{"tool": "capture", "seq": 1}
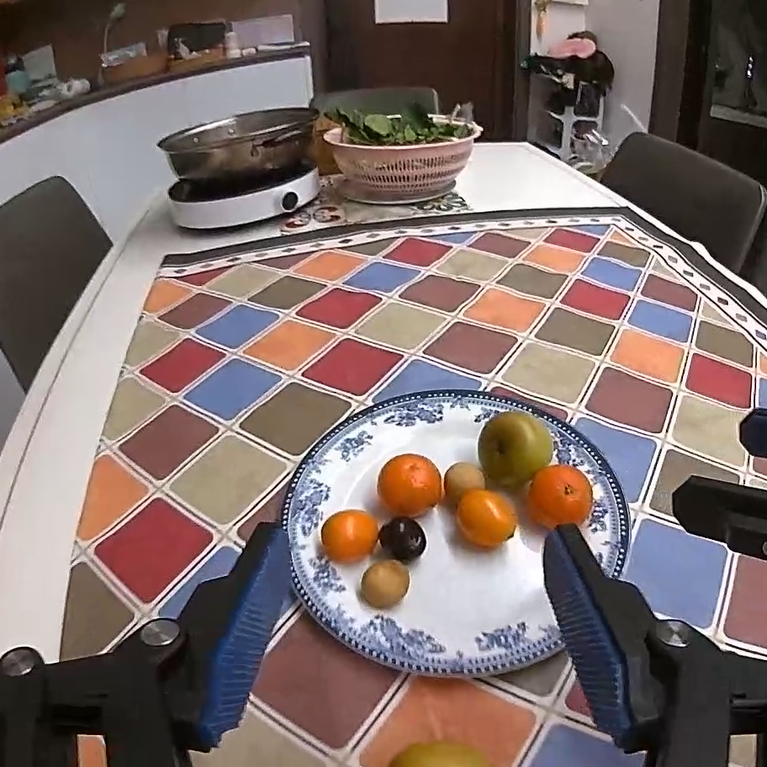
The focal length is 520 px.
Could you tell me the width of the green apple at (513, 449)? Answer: About 4.8 cm, judging by the image.
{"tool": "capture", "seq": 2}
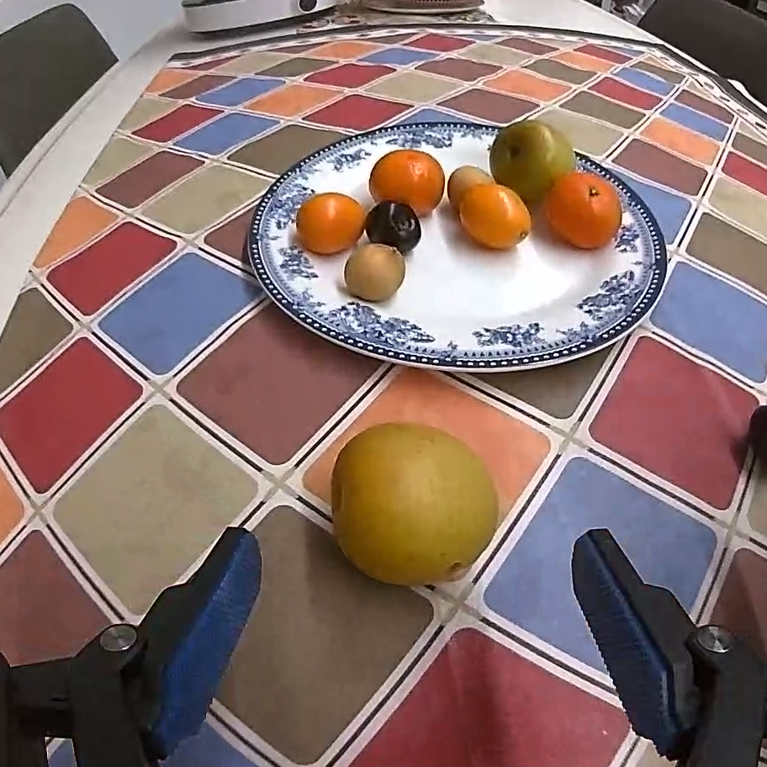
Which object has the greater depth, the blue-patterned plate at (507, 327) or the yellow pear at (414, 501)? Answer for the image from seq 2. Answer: It would be the blue-patterned plate.
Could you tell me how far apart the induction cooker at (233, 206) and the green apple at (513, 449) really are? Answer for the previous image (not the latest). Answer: Close to 56.7 cm.
